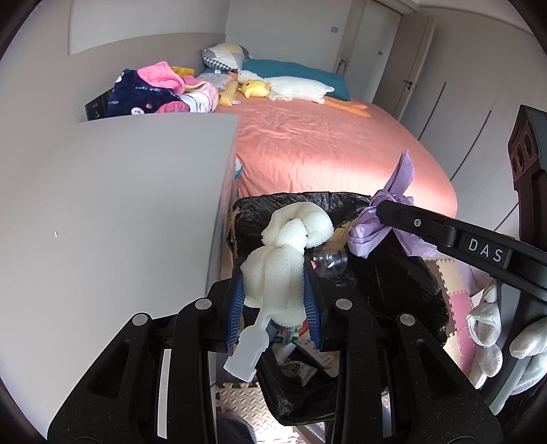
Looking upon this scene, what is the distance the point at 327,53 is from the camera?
7.295ft

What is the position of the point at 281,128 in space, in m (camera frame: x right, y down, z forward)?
(0.037, -0.470, 1.050)

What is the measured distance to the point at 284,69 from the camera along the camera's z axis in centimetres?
152.1

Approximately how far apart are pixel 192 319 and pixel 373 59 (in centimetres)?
468.5

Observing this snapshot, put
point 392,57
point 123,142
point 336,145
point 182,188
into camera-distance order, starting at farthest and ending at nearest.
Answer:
1. point 392,57
2. point 336,145
3. point 123,142
4. point 182,188

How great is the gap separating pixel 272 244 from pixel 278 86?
159.3 cm

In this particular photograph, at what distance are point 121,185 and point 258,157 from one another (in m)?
0.669

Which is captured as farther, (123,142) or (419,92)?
(419,92)

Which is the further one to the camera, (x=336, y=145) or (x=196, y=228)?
(x=336, y=145)

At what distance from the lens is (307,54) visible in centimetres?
223.2

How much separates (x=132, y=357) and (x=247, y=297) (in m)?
0.070

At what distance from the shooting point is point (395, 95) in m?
2.170

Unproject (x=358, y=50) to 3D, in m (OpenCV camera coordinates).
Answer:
(1.615, -3.192, 2.844)

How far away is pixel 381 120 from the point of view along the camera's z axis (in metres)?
1.535

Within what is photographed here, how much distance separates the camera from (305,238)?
11.9 centimetres

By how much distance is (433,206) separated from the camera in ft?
3.437

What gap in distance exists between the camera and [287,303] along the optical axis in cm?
10.1

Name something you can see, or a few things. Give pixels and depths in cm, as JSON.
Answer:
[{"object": "knotted white foam wad", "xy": [280, 269], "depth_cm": 10.4}, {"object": "black-lined bin", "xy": [392, 273], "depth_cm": 39.3}]
